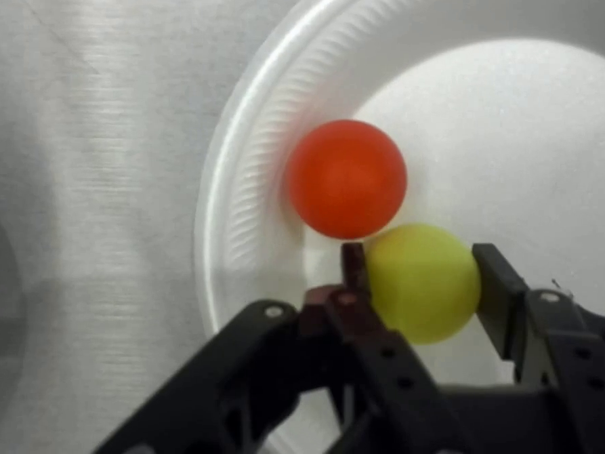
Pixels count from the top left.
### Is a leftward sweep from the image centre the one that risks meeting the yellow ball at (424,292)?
No.

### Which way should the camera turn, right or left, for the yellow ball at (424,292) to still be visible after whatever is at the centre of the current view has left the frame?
Right.

